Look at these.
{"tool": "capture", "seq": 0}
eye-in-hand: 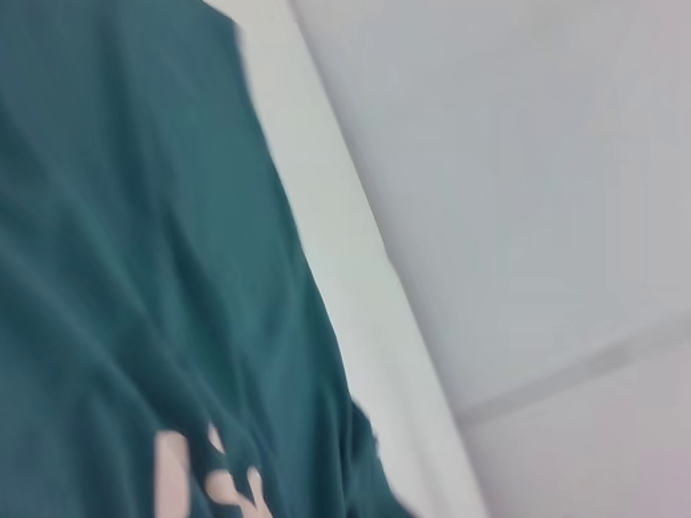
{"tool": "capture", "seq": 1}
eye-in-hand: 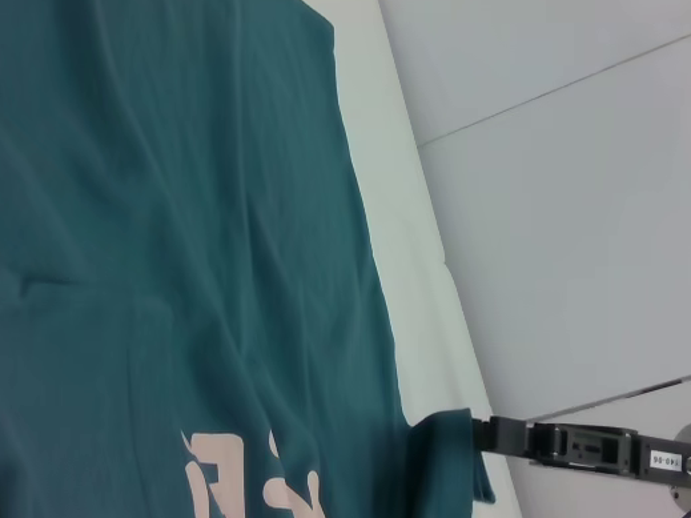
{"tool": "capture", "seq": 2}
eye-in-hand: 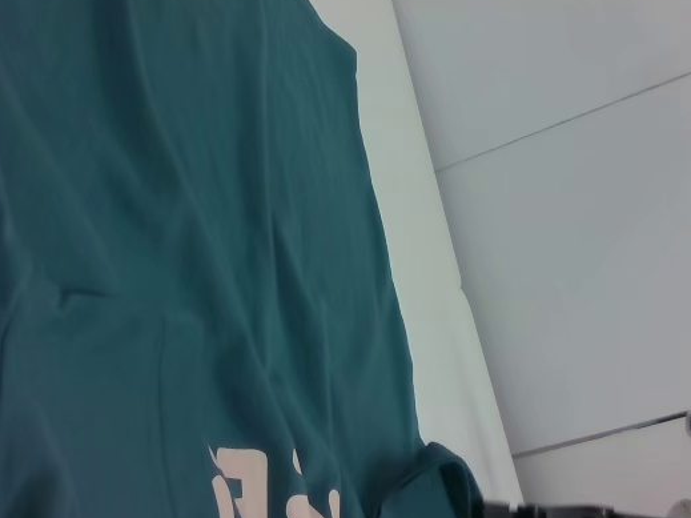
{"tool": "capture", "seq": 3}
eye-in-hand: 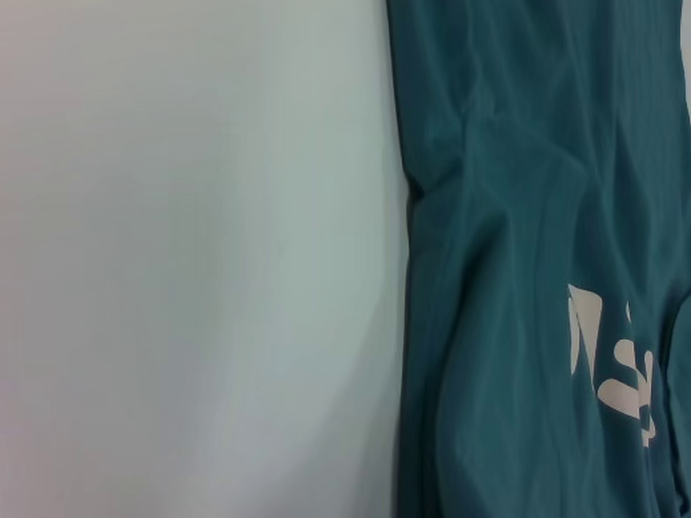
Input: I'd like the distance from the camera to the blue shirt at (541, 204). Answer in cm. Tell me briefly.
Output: Approximately 32.8 centimeters.
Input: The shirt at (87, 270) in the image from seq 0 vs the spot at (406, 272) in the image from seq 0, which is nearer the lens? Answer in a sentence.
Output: The shirt at (87, 270) in the image from seq 0 is the nearer one.
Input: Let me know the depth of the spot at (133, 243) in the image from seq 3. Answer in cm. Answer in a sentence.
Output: I'd estimate 15.6 centimeters.
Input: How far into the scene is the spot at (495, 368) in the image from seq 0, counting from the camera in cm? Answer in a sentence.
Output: The camera is 91.1 centimeters from the spot at (495, 368) in the image from seq 0.
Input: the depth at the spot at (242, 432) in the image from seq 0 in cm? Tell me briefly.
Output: Somewhere near 38.4 centimeters.
